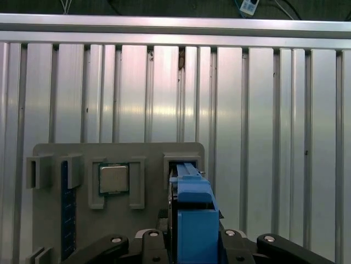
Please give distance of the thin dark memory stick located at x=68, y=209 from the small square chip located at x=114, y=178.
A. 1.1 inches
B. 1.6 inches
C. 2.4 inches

C

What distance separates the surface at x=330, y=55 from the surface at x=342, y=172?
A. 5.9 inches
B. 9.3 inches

A

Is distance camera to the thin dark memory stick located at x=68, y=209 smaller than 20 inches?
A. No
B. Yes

B

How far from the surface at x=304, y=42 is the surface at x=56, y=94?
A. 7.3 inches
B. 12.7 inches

B

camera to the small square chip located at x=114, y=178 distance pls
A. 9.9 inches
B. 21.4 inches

A

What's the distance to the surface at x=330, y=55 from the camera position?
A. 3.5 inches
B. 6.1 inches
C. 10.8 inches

C

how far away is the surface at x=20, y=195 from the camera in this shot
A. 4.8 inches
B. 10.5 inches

B

